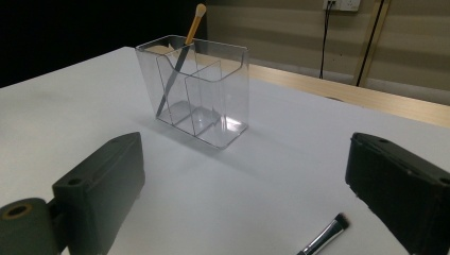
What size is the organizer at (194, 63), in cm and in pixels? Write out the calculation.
Physical size ≈ 11.4 cm
Opposite edges: (192, 43), (192, 135)
Size in the image = 135 - 43 = 92 px
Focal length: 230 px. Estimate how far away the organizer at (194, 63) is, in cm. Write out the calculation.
Distance = focal length * physical size / size in the image = 230 * 11.4 / 92 = 28.5 cm
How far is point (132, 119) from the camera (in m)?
0.33
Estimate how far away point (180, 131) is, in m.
0.30
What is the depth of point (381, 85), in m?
1.30
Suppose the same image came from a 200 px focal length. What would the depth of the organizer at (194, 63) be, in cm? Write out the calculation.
Distance = focal length * physical size / size in the image = 200 * 11.4 / 92 = 24.8 cm
